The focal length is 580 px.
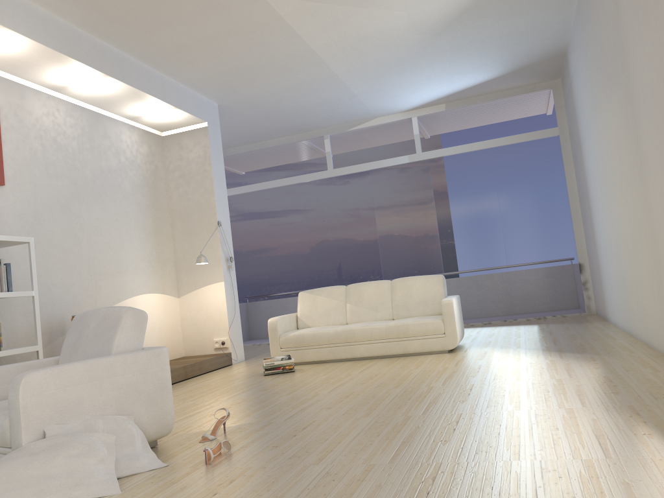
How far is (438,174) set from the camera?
931 centimetres

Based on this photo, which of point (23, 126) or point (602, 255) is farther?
point (602, 255)

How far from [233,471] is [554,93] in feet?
26.1

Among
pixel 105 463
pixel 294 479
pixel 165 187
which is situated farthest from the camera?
pixel 165 187

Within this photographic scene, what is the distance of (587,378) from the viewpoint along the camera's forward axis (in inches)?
154

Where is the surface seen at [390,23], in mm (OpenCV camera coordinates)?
(632, -2435, 6197)

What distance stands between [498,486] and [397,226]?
7480 millimetres

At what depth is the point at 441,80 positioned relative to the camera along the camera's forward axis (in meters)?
8.16

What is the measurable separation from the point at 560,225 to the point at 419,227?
7.00 ft

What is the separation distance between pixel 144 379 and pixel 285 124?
6.71 metres

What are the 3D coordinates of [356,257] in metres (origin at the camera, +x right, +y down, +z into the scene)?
(0.66, 0.23, 15.29)

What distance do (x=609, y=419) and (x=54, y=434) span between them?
273 cm

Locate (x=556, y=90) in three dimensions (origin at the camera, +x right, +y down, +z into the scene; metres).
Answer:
(3.41, -2.42, 8.76)

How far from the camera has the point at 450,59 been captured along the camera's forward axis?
24.4 feet

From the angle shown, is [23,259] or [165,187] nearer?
[23,259]

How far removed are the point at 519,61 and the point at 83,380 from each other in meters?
6.94

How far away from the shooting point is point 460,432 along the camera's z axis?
2.93 m

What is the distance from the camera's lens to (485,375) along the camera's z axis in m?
4.47

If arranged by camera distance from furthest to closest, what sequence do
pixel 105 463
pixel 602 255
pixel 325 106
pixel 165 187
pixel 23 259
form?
pixel 325 106 > pixel 165 187 > pixel 602 255 > pixel 23 259 > pixel 105 463

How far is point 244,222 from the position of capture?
1426 centimetres

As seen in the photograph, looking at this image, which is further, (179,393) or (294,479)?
(179,393)

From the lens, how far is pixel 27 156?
5.62m

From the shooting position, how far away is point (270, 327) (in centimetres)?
670
